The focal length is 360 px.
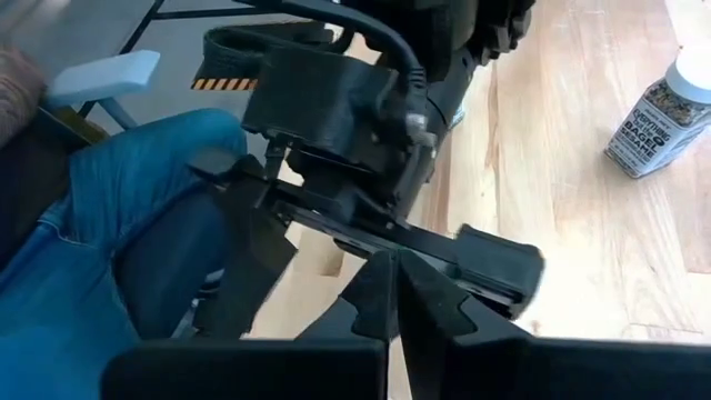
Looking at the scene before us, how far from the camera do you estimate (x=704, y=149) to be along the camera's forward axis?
1.072 feet

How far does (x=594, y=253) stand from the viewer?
301 millimetres

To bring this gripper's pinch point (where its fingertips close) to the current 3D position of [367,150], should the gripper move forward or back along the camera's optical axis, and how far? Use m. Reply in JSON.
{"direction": "forward", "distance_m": 0.031}

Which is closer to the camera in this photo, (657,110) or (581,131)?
(657,110)

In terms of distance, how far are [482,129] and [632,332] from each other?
22.1 cm

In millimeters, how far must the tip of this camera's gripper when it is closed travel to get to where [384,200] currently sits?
58

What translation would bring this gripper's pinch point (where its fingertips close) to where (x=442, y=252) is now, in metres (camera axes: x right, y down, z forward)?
(0.025, 0.002, 0.036)

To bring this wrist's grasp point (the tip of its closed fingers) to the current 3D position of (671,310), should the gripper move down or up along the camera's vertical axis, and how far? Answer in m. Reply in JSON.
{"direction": "down", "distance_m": 0.065}

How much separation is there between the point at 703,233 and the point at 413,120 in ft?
1.002

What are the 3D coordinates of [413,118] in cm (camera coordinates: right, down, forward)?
(2.4, -3.5, 15.0)

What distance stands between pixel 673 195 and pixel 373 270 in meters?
0.356

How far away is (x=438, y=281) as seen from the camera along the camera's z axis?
81mm

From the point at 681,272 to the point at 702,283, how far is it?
14mm

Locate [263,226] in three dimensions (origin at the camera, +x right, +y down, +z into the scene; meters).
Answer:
(-0.048, 0.013, 0.186)

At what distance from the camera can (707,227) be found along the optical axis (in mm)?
295

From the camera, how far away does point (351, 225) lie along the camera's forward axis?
17.0cm

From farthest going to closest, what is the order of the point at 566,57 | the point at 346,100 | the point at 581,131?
the point at 566,57
the point at 581,131
the point at 346,100

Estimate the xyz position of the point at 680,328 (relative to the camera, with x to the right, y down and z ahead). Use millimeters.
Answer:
(242, 95, 265)

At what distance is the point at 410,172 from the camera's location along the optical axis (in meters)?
0.167

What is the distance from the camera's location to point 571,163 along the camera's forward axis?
0.344 metres

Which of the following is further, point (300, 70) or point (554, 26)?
point (554, 26)

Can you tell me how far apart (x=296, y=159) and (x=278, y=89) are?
39mm

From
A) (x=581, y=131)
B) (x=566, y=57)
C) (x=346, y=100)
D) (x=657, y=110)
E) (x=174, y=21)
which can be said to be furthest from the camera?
(x=174, y=21)

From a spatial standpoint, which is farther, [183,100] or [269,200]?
[183,100]

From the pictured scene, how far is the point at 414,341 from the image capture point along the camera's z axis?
3.19 inches

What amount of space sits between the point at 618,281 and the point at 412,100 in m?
0.257

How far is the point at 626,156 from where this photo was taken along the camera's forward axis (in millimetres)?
320
